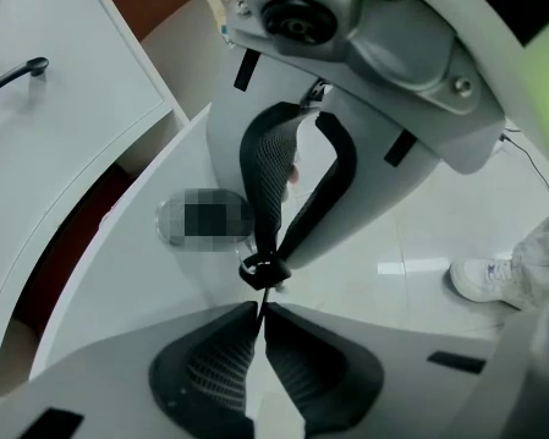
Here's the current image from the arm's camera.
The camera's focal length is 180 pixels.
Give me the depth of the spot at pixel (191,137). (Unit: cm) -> 9.3 centimetres.
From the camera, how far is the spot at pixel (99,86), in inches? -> 3.8 inches.
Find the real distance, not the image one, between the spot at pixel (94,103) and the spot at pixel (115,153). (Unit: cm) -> 4.8 centimetres.
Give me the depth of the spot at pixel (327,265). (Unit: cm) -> 48.1 centimetres.
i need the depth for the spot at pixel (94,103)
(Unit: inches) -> 3.7 inches.
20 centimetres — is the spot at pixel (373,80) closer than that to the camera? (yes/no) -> Yes.
